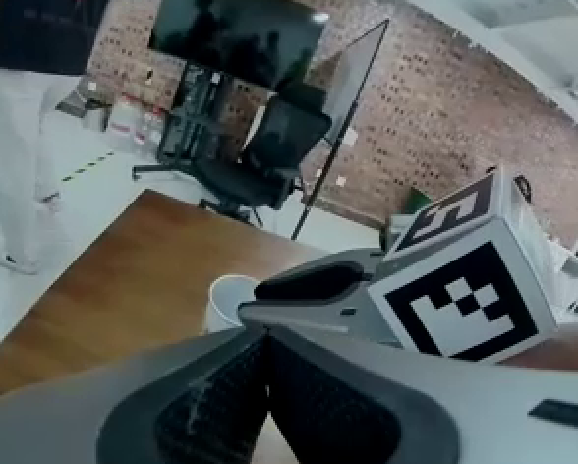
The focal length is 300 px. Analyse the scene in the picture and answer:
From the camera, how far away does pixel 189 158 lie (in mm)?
2607

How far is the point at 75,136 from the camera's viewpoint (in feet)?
7.24

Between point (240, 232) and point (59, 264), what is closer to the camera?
point (240, 232)

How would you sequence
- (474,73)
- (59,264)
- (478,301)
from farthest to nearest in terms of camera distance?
1. (474,73)
2. (59,264)
3. (478,301)

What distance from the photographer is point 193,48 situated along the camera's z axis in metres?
1.81

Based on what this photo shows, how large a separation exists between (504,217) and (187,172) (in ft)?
8.43

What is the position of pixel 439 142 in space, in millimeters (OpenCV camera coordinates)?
(1747, -969, 3125)

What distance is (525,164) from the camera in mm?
3369

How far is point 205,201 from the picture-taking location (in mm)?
2126

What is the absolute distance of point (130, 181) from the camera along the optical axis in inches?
80.41

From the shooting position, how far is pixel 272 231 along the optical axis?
7.726 feet

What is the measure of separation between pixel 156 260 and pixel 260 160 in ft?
5.42

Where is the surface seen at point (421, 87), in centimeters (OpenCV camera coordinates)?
(147.4, -150.9, 283.1)

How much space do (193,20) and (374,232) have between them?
2.76 m

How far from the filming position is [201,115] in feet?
7.54

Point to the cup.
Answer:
(231, 303)

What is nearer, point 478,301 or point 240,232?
point 478,301

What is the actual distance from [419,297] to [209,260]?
15.81 inches
